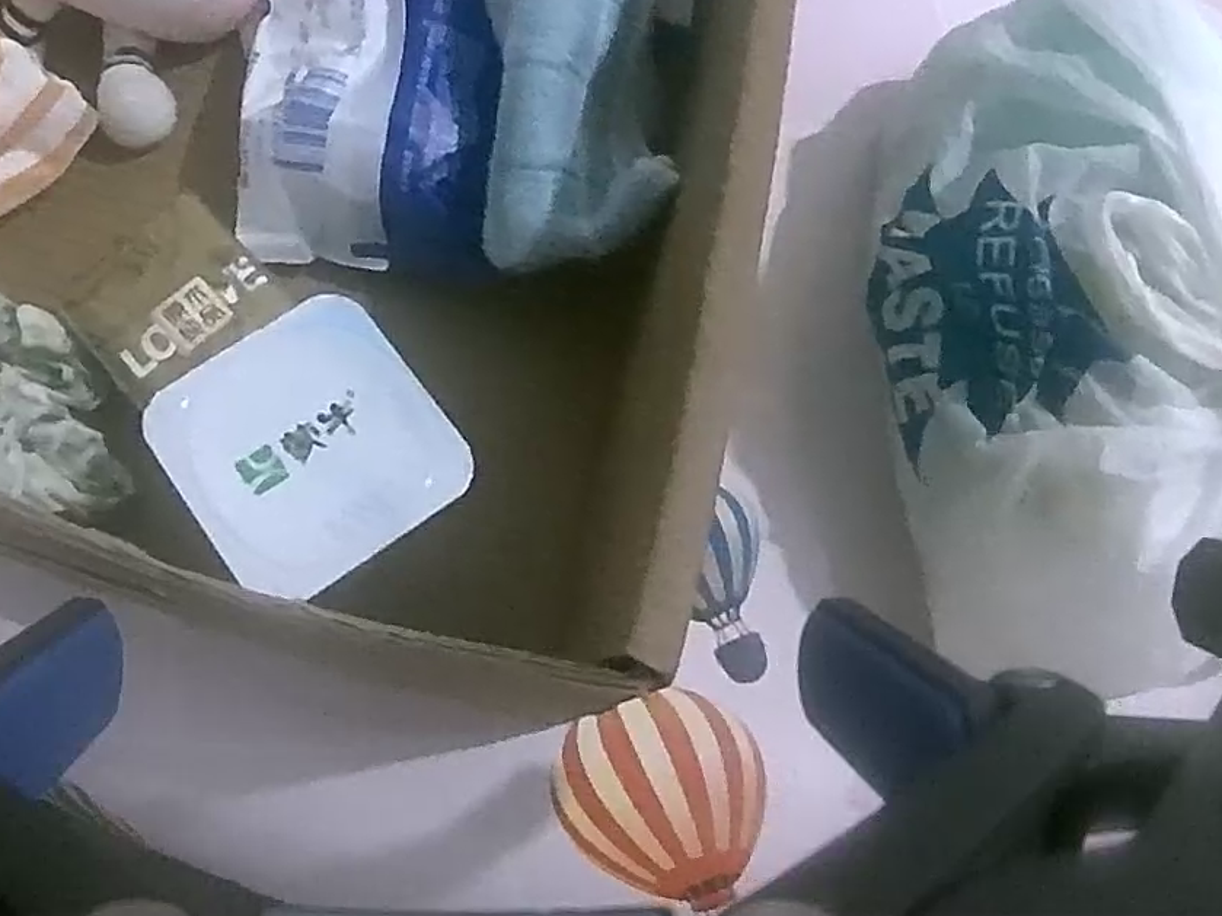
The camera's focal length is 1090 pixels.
Prompt: After a quarter turn clockwise of the image, which of the blue-white packet at (364, 79) or the white tissue pack at (303, 458) lies closer to the right edge?
Response: The blue-white packet.

Prompt: Turn the image a quarter turn counterclockwise. Which of the blue-white packet at (364, 79) or the white tissue pack at (303, 458) would then be further right?
Response: The white tissue pack.

Prompt: A person stands in front of the camera, facing it. Which of their hands, left or right, is farther from the white tissue pack at (303, 458)?
Response: Left.

